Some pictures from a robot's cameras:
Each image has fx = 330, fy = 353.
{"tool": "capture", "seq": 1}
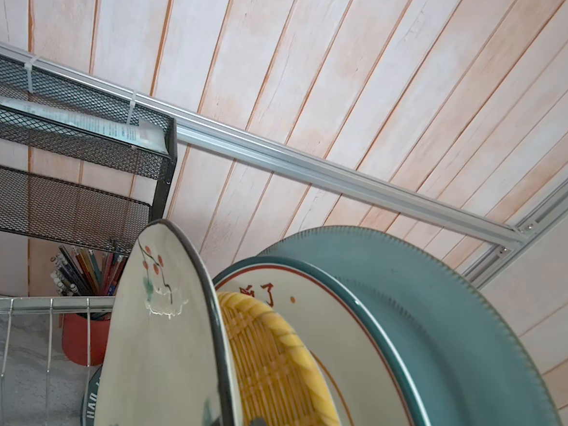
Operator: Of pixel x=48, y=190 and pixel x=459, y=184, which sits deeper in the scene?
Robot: pixel x=459, y=184
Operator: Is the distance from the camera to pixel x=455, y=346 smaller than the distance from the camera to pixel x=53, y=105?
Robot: yes
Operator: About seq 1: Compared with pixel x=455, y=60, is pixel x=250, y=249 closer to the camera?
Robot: no
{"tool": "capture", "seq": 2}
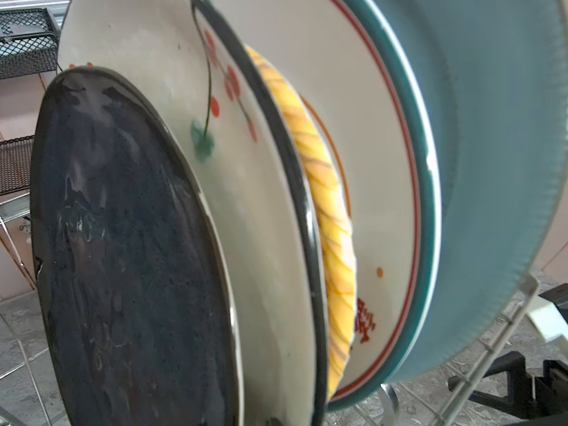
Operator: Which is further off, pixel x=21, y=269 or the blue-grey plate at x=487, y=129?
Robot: pixel x=21, y=269
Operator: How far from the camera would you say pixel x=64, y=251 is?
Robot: 0.148 m
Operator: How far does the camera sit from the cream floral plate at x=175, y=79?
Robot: 0.102 m
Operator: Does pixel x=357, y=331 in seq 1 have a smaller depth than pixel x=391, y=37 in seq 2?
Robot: no
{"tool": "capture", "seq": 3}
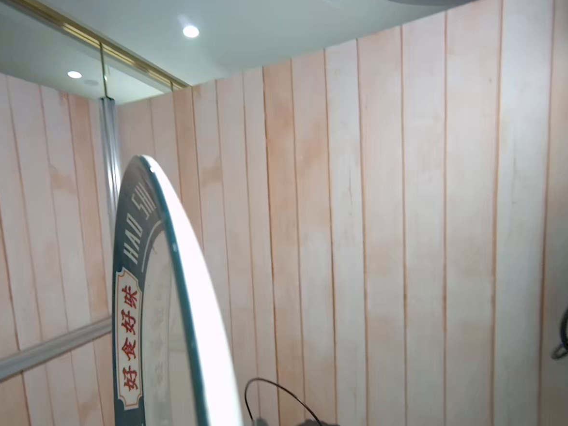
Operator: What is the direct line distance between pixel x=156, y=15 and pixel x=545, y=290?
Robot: 2.607 m
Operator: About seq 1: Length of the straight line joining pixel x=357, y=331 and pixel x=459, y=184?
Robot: 0.614 m
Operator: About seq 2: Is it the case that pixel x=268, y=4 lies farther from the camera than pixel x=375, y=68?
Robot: yes
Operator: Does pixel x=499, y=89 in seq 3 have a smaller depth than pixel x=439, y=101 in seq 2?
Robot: no
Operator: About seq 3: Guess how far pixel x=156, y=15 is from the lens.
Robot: 2.341 m
